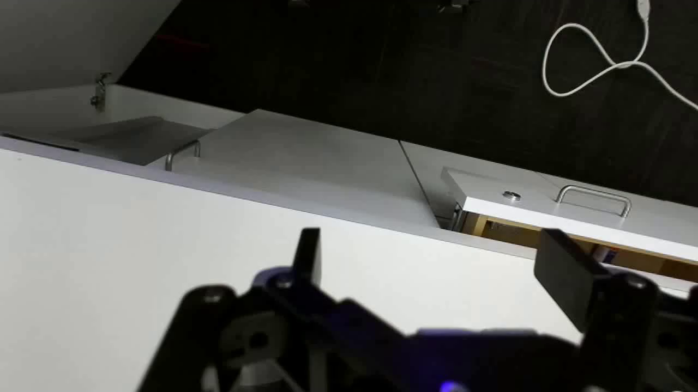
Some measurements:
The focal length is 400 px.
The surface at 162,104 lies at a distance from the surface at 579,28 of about 108.1 cm.
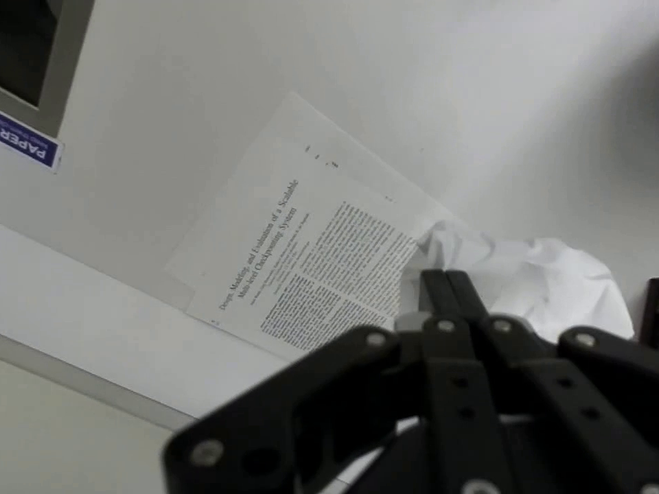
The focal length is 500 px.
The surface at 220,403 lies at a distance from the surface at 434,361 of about 51.7 cm.
